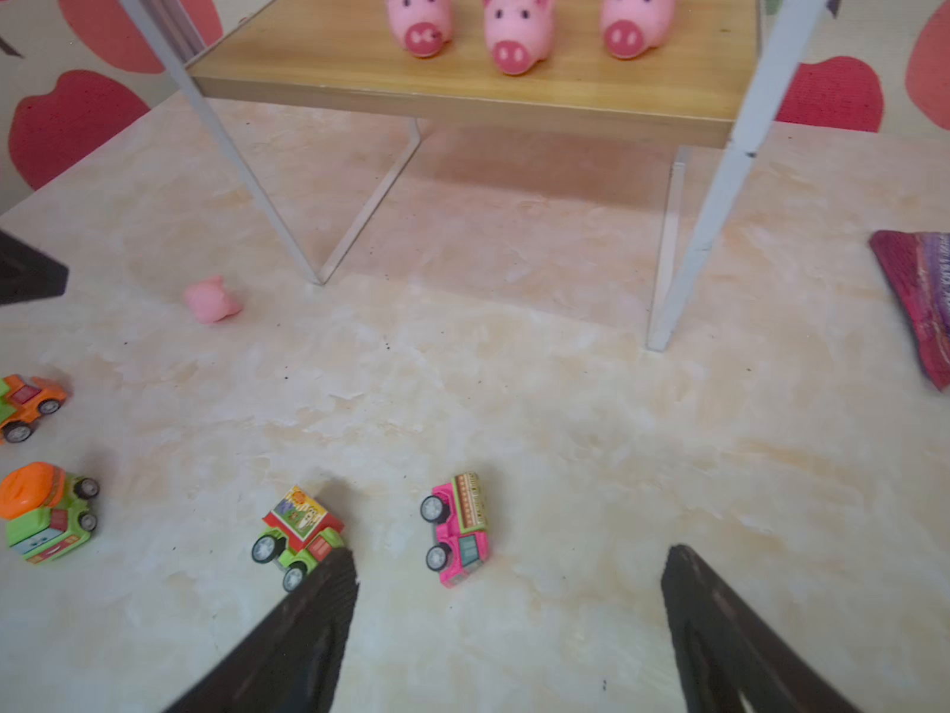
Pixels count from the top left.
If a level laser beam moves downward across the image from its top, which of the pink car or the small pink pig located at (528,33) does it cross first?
the small pink pig
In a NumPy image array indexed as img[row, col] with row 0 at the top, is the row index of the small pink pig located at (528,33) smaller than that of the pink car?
yes
